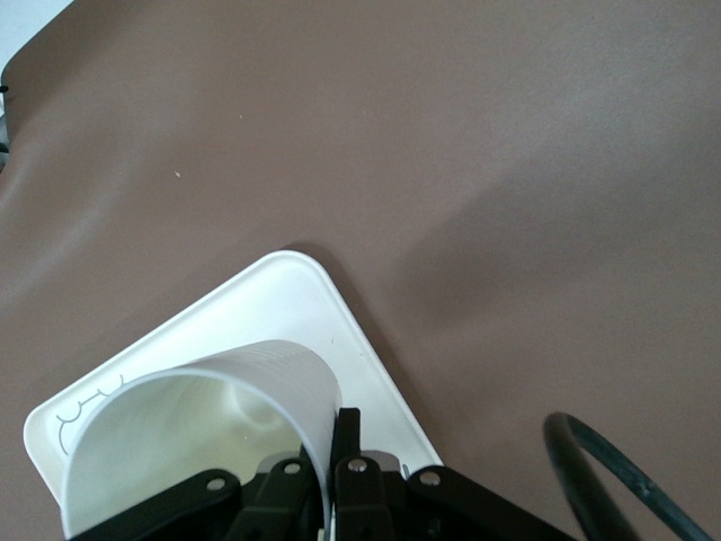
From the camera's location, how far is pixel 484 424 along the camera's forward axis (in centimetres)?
29.8

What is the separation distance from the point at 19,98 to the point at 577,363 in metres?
0.453

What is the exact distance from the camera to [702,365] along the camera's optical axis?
26.6 cm

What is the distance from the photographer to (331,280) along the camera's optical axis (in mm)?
307

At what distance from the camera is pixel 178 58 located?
0.310 meters

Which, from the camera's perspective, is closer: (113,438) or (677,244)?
(113,438)

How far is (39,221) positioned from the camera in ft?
1.139

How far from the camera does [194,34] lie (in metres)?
0.306

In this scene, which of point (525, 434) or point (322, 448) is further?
point (525, 434)

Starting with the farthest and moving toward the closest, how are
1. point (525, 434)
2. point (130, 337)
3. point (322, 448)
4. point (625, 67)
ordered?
point (130, 337) → point (525, 434) → point (625, 67) → point (322, 448)

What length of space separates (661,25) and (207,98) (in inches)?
11.44

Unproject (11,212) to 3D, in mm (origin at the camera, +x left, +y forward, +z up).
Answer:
(285, 351, 49)

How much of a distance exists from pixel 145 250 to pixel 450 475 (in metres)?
0.299

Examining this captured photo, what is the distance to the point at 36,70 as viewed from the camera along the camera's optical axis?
0.331m

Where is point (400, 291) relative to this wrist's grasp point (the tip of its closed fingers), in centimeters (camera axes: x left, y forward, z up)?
(-3.6, 13.5, 4.7)

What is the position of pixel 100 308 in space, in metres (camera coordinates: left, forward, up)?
(0.210, 0.347, -0.029)

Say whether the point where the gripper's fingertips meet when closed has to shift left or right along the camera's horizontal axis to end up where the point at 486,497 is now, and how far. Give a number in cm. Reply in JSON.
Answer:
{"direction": "right", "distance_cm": 4.0}

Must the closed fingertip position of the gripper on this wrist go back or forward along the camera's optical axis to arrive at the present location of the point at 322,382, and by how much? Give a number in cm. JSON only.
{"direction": "forward", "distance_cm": 3.0}

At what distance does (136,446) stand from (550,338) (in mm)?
241

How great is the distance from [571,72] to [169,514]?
295mm

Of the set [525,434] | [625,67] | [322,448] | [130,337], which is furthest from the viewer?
[130,337]

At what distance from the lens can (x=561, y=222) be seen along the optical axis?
0.273m

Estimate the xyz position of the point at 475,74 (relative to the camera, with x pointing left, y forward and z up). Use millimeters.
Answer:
(-71, 273, 124)

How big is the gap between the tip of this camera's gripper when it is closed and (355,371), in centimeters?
14.5

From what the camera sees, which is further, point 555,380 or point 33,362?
point 33,362

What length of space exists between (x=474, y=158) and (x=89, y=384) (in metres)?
0.348

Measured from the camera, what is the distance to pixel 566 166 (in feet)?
0.882
